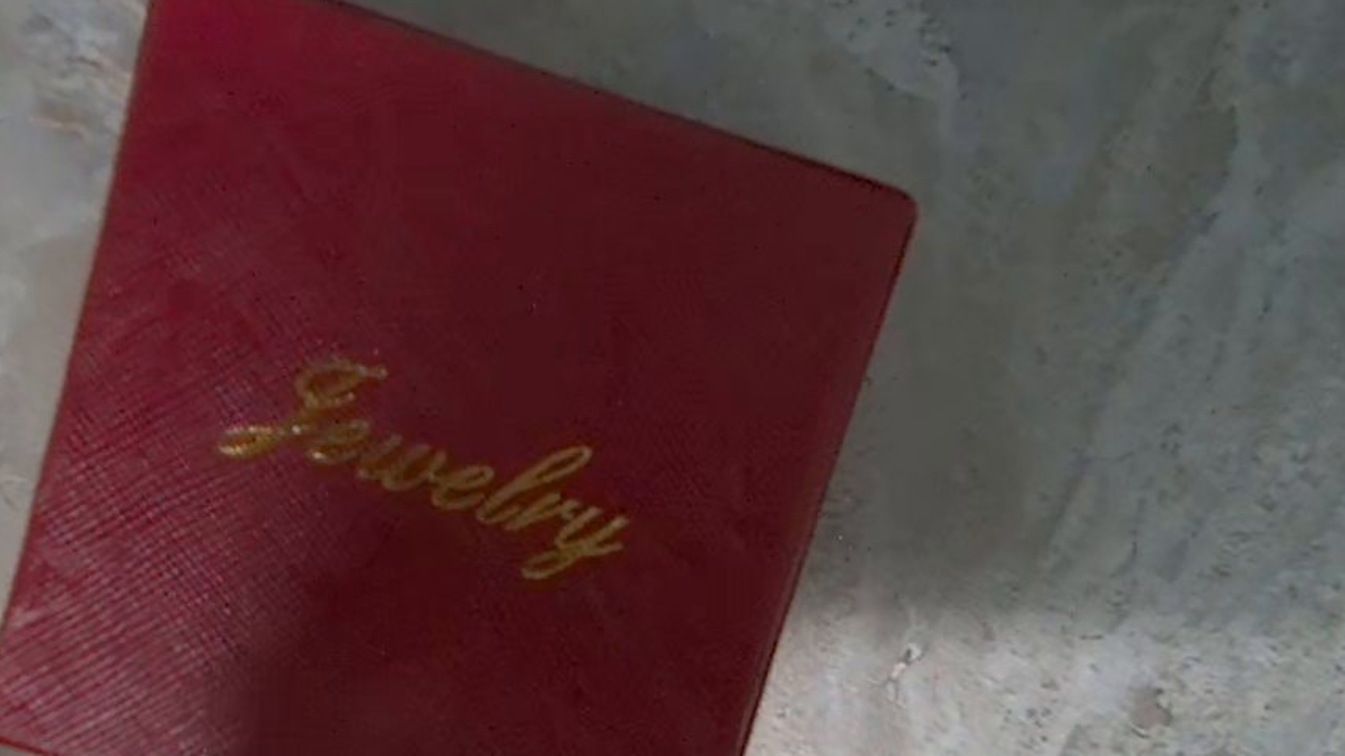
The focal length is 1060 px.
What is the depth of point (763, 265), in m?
0.11
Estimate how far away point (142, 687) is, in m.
0.12
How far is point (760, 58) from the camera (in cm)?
14.6
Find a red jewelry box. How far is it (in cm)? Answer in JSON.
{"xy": [477, 333], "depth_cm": 11.2}
